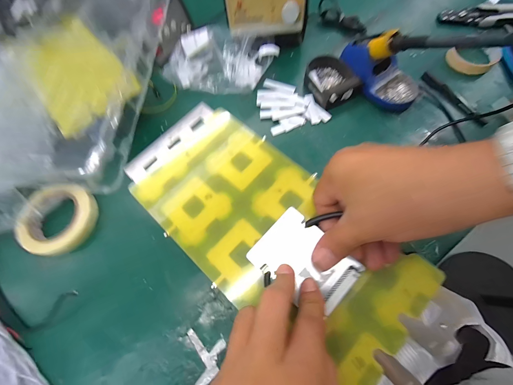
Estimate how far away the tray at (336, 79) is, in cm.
43.6
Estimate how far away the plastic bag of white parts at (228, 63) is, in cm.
46.3
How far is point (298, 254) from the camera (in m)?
0.20
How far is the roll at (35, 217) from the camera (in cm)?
39.1
